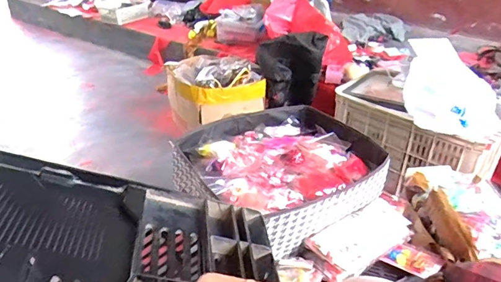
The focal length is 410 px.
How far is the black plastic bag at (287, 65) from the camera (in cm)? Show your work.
Endpoints: (291, 33), (291, 105)
True span ~ 29.0 cm
Span in the image = 105 - 33 = 72 px
Distance from the camera = focal length * true span / span in the image = 410 * 29.0 / 72 = 165.1 cm
